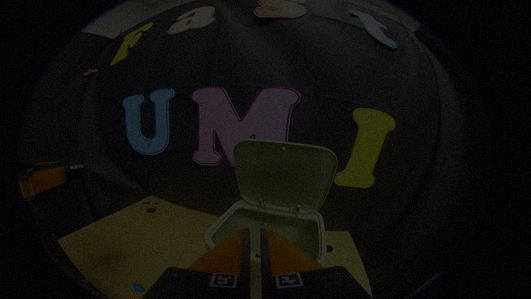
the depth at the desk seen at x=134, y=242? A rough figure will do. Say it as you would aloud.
Three hundred twenty-eight millimetres

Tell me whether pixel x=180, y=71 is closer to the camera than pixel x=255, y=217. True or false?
False

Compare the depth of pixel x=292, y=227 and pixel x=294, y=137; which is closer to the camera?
Pixel x=292, y=227

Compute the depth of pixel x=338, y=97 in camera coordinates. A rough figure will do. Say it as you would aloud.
Four hundred thirteen millimetres

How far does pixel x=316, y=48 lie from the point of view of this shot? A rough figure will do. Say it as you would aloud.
Three hundred ninety-three millimetres

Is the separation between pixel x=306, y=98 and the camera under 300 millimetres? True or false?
False

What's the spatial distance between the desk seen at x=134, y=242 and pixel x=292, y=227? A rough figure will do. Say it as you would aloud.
Five hundred sixty-four millimetres

